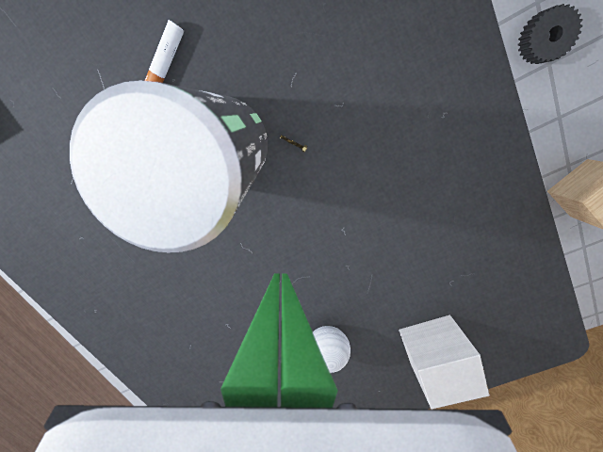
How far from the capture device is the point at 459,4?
7.43 inches

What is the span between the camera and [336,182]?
0.230 metres

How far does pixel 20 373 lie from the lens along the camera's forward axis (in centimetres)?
144.8

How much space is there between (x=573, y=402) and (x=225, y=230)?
54.7 cm

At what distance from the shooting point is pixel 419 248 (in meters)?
0.254

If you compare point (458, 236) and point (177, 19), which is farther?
point (458, 236)

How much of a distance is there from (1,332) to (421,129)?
2049 millimetres

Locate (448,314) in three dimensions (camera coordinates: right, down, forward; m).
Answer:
(0.137, 0.084, 0.281)

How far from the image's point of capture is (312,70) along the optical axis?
0.200m

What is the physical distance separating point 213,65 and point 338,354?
24.8 centimetres

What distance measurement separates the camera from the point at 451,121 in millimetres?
215

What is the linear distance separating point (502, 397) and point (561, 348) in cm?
24.1

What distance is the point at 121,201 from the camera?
10.6cm

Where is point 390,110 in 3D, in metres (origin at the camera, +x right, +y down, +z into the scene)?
(0.063, -0.083, 0.211)

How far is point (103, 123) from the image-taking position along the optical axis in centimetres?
9.5

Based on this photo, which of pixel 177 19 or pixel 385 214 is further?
pixel 385 214
